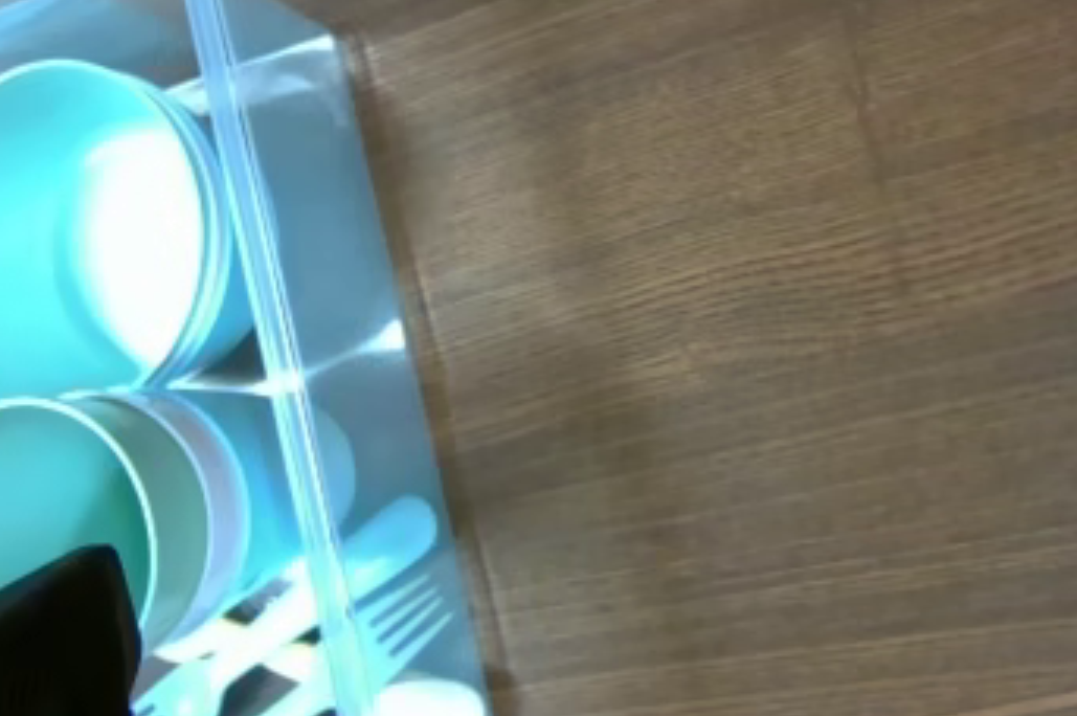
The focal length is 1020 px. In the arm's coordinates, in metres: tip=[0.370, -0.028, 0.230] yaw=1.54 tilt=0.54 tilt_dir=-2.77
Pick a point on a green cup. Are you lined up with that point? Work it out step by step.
Green cup: pixel (51, 478)
Spot straight below the gripper: (821, 382)
Error right in the picture ≈ -0.208 m
Error up in the picture ≈ -0.025 m
Picture right, in the arm's axes = (cos(yaw), sin(yaw)) = (cos(1.54), sin(1.54)) = (0.031, 1.000)
Picture up, in the arm's axes = (-sin(yaw), cos(yaw)) = (-1.000, 0.031)
Move = error right * picture right + error up * picture up = -0.208 * (0.031, 1.000) + (-0.025) * (-1.000, 0.031) = (0.019, -0.209) m
Goal = tip + move = (0.370, -0.028) + (0.019, -0.209) = (0.389, -0.237) m
Distance to move = sqrt(0.019^2 + (-0.209)^2) = 0.210 m
Lined up (within 0.02 m)? 0.210 >= 0.02, so no
